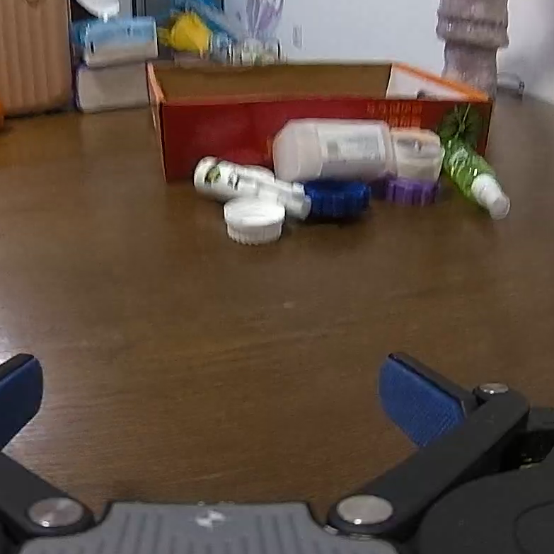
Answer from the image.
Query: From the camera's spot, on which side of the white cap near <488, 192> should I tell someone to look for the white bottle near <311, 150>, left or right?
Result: left
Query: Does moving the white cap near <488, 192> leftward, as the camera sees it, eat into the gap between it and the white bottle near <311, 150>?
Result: yes
